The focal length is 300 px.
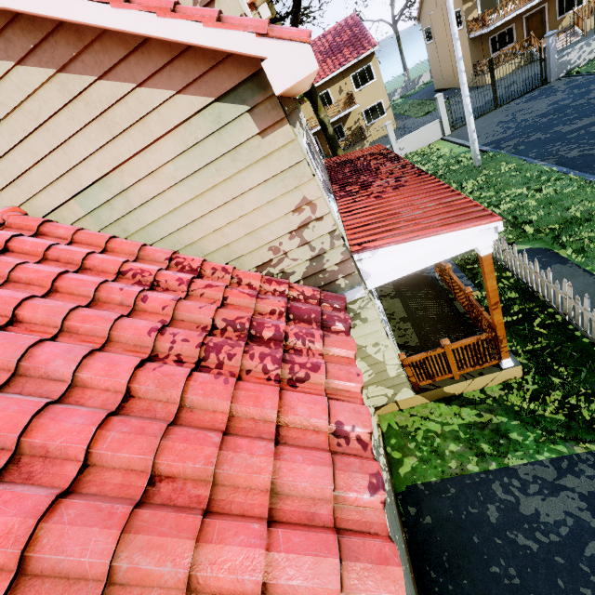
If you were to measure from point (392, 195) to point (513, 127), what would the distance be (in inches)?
594

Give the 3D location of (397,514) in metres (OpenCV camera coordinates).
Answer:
(1.57, 3.42, 4.68)

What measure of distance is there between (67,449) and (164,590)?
1.05 m

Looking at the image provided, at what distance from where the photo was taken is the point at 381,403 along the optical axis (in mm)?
6227

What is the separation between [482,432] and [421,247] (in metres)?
3.64

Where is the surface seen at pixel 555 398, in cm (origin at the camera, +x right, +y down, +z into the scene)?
(455, 178, 524)

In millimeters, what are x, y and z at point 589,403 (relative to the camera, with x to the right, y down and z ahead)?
(4899, 1783, 4984)

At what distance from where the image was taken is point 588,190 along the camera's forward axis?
9.09 m

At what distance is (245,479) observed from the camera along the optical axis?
2135mm

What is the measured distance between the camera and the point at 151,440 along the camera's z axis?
6.95 ft

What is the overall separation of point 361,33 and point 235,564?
3514cm

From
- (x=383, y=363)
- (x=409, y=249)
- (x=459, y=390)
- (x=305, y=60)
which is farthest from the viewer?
(x=459, y=390)

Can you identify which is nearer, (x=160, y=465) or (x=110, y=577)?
(x=110, y=577)

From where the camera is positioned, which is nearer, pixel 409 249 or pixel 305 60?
pixel 305 60

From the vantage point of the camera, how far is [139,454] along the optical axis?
6.72 feet

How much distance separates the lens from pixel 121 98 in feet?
11.0

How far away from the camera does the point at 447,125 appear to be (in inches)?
766

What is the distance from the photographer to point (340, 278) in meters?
4.60

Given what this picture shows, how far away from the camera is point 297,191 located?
388cm

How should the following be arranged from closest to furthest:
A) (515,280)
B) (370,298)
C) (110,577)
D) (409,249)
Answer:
(110,577)
(409,249)
(370,298)
(515,280)

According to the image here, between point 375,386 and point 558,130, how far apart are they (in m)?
15.2

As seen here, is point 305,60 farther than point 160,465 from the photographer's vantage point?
Yes

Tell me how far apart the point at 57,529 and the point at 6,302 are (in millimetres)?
2128
